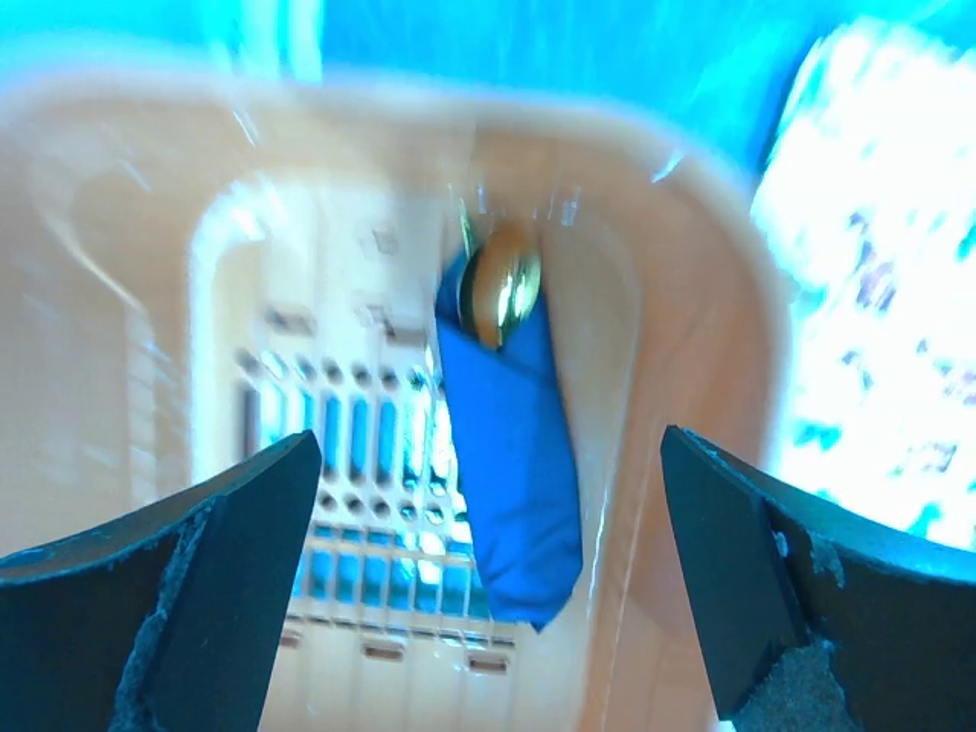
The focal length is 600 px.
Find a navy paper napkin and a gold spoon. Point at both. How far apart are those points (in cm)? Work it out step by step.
Navy paper napkin: pixel (516, 465), depth ≈ 31.1 cm
Gold spoon: pixel (504, 270), depth ≈ 28.4 cm
Offset in the image plane ≈ 9.7 cm
Depth offset = 31.1 − 28.4 = 2.7 cm
Distance = √(offset in the image plane² + depth offset²) = √(9.7² + 2.7²) = 10.1 cm
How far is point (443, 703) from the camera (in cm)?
36.4
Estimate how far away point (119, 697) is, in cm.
7.3
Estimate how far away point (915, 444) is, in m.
0.355
